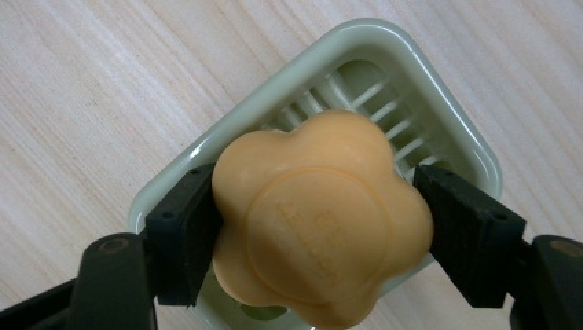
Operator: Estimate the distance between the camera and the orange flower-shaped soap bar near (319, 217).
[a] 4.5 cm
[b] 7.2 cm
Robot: b
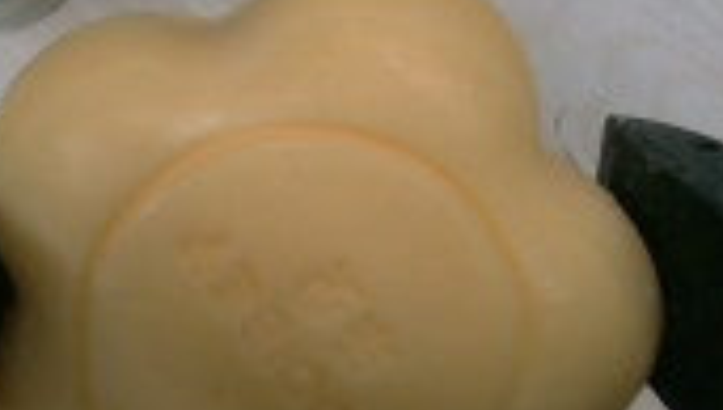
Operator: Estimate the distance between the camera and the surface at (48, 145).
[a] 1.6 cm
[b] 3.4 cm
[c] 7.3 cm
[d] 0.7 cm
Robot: c
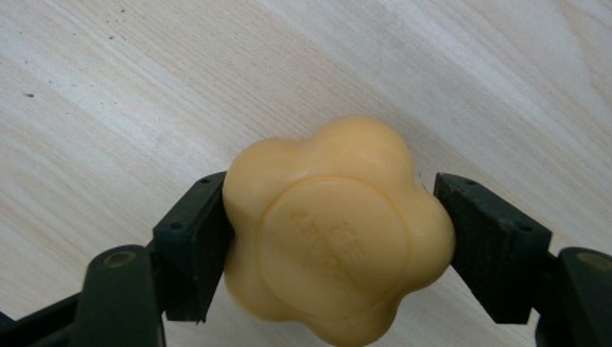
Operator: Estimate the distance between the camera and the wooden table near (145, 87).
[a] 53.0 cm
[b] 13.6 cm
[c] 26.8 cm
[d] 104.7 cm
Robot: b
